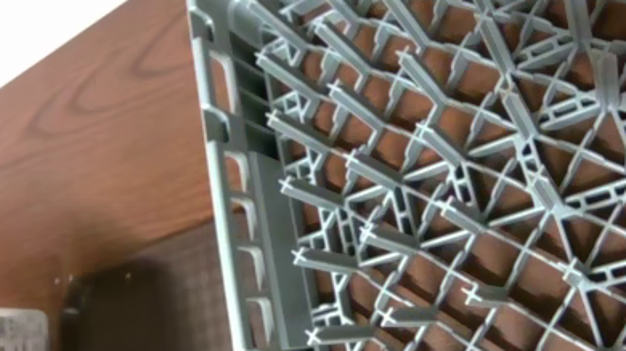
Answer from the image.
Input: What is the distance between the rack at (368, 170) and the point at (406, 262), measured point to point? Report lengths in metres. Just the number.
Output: 0.077
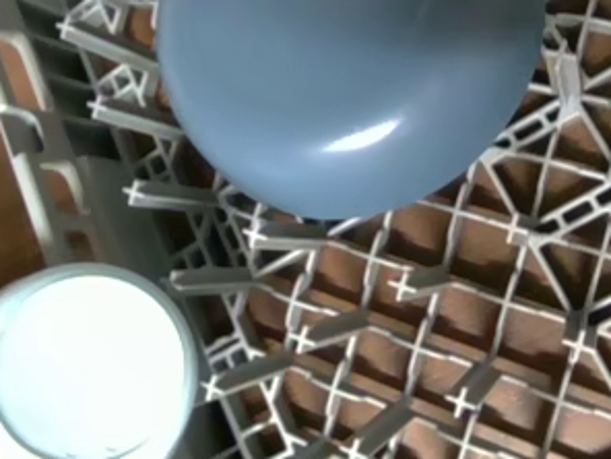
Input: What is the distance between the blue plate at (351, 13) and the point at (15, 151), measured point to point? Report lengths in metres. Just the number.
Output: 0.207
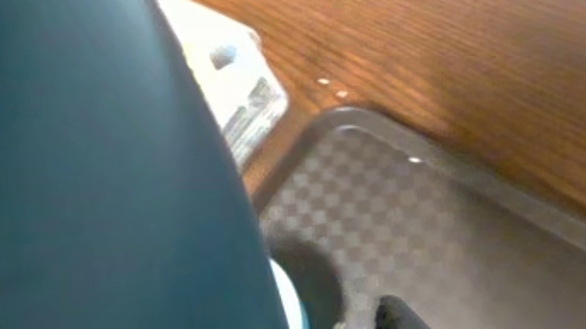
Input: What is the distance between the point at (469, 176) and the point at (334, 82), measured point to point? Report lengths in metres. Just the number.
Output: 0.158
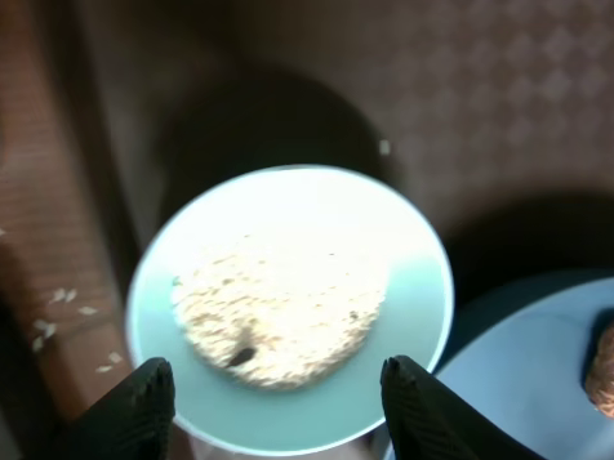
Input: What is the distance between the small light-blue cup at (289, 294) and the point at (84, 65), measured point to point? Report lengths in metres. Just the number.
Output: 0.125
